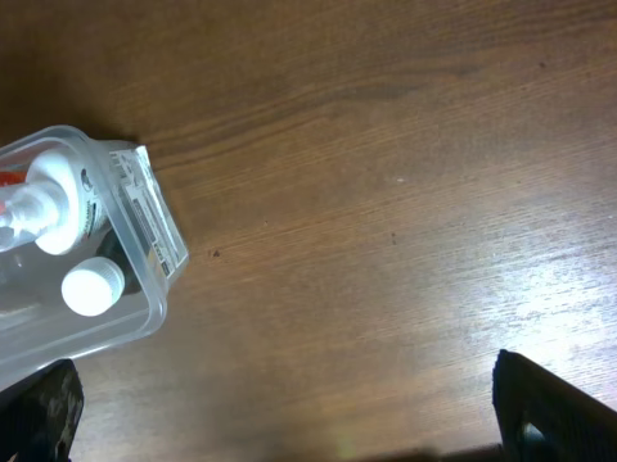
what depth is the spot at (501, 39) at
294 millimeters
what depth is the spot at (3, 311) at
354 millimeters
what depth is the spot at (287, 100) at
306 millimeters
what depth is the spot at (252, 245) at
334 millimeters
